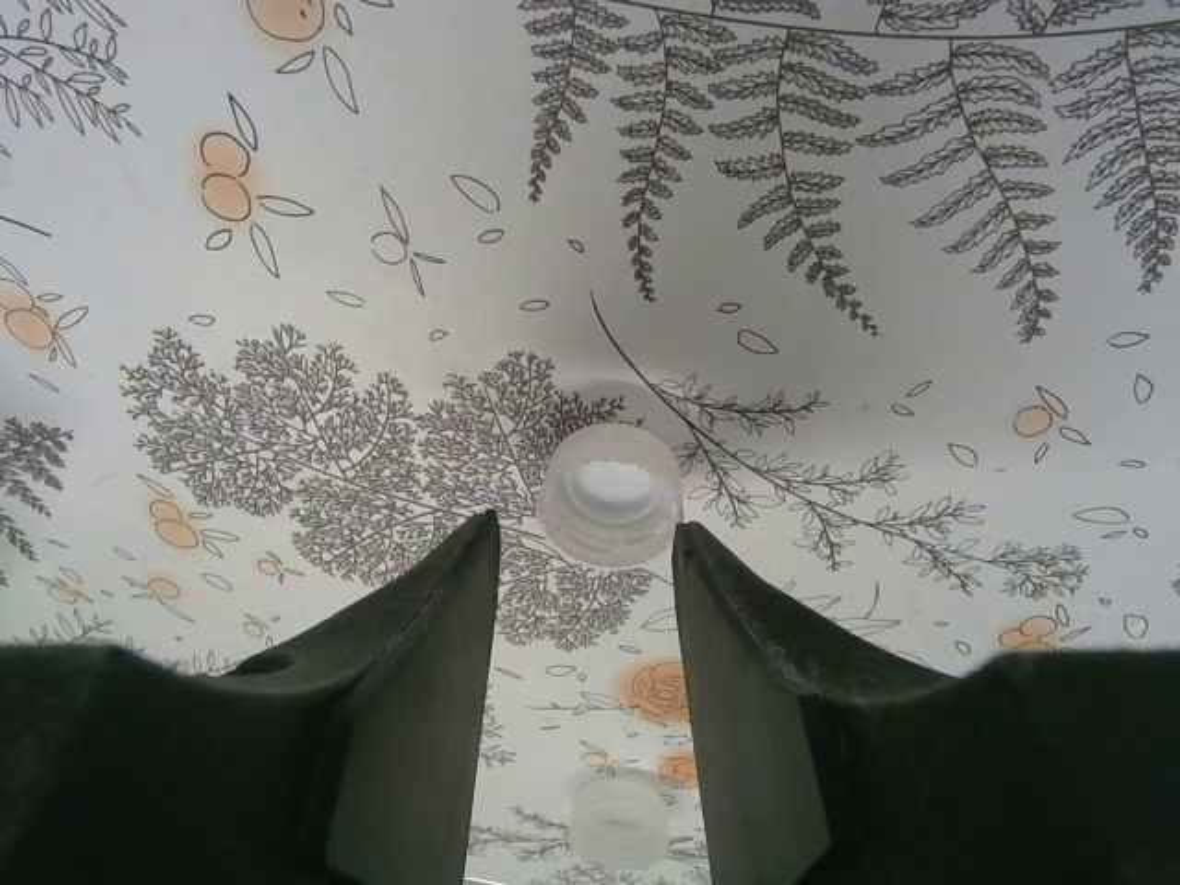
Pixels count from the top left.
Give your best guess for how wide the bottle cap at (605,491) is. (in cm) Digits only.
3.1
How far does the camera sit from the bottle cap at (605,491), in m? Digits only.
0.157
